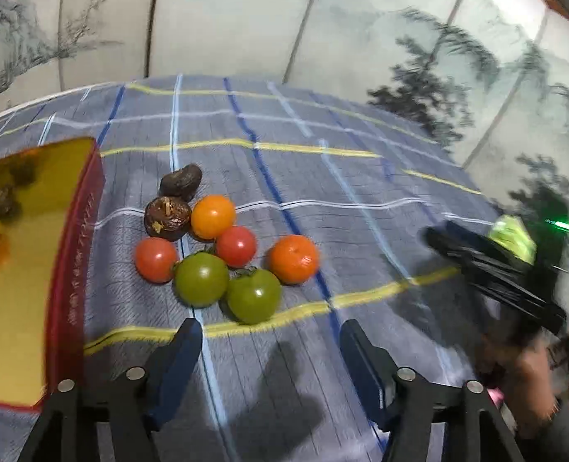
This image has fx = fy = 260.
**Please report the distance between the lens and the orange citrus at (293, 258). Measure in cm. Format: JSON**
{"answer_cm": 18.4}

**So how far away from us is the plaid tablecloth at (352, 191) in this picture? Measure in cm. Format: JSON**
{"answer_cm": 31.3}

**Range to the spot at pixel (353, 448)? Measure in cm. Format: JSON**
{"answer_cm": 12.1}

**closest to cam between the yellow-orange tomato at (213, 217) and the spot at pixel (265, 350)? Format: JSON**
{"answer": "spot at pixel (265, 350)"}

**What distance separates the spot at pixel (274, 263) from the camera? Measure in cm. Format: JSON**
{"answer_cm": 18.7}

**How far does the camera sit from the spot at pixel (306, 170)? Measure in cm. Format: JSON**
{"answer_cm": 31.2}

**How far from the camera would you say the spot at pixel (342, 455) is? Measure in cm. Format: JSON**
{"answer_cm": 11.6}

